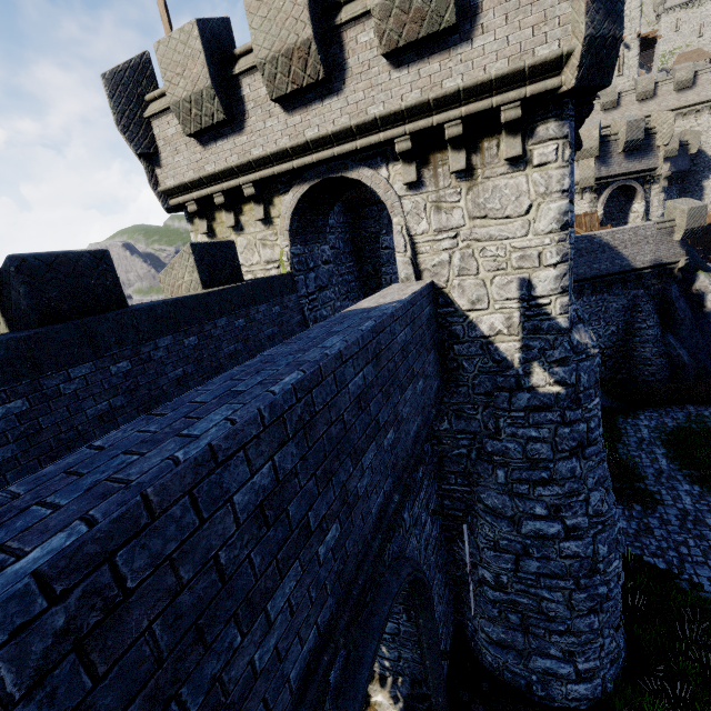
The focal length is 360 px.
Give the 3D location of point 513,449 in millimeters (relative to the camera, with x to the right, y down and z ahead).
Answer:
(3740, 2218, 8398)

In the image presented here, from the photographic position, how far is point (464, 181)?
23.8 feet

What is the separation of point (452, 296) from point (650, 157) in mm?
27243

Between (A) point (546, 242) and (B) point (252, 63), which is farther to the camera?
(B) point (252, 63)

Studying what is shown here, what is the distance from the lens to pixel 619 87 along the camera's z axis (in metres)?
45.6

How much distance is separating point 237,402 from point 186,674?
1.60m

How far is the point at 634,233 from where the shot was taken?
21391 millimetres

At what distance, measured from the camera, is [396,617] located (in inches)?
344

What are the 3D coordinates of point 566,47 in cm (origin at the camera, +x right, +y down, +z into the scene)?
(334, -489, 564)

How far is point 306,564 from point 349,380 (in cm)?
182

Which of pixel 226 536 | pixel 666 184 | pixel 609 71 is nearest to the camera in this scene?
pixel 226 536

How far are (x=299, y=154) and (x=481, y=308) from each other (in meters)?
5.37

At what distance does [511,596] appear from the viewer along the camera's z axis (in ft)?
30.0

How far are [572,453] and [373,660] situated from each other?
235 inches

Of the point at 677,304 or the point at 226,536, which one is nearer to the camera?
the point at 226,536

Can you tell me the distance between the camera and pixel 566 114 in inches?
251

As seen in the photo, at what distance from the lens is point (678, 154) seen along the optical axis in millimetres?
34281

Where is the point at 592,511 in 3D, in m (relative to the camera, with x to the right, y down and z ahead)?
(5.49, 3.61, 8.23)

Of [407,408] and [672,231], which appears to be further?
[672,231]

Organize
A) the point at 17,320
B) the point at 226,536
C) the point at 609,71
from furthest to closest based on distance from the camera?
the point at 609,71, the point at 17,320, the point at 226,536

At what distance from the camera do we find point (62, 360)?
462cm

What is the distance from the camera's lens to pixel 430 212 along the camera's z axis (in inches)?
304

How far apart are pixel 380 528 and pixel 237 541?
2.67 m
